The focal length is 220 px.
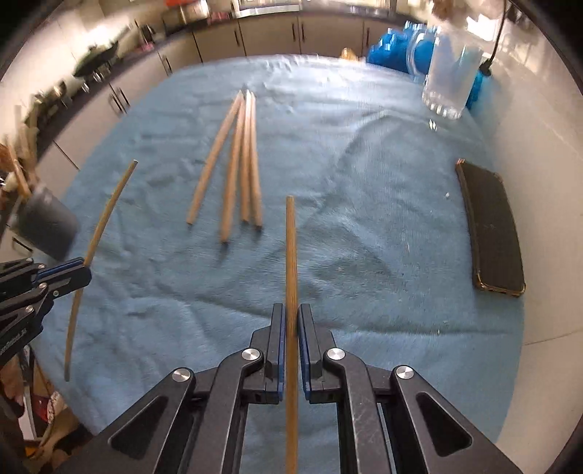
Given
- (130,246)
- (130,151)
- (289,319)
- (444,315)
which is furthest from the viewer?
(130,151)

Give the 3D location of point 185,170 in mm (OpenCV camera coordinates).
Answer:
(-115, -92, 223)

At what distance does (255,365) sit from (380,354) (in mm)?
106

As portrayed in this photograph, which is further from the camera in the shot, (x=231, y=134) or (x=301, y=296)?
(x=231, y=134)

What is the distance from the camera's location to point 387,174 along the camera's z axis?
0.200m

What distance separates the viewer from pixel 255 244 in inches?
7.09

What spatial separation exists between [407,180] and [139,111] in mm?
508

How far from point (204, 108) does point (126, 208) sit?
195 millimetres

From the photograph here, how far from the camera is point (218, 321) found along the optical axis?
0.157 meters

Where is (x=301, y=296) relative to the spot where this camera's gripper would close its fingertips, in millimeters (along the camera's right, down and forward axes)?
(9, -4, 31)

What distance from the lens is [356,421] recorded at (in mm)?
47

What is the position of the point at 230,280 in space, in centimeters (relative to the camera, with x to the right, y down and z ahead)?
(-4.4, 2.3, 16.9)

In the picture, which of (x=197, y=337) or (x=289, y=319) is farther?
(x=197, y=337)

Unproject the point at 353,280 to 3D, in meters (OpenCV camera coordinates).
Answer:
(0.050, 0.021, 0.163)

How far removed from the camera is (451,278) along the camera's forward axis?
0.154 meters

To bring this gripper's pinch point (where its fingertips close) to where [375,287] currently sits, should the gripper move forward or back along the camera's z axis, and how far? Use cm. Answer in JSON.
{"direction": "forward", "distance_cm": 2.9}

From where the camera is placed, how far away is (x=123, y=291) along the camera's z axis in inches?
6.72

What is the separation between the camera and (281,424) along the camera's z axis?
4.81 inches

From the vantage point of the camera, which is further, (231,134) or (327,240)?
(231,134)

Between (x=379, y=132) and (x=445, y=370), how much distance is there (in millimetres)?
258

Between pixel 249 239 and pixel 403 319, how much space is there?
0.138 metres

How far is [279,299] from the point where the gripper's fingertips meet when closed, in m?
0.033

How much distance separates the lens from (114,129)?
1.024ft

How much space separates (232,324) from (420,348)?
0.144 metres

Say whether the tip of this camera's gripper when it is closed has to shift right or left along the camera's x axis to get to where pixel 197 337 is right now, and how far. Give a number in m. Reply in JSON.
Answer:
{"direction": "left", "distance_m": 0.070}

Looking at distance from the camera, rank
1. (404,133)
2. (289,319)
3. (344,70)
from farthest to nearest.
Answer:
(344,70) > (404,133) > (289,319)

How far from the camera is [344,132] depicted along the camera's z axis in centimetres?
22.9
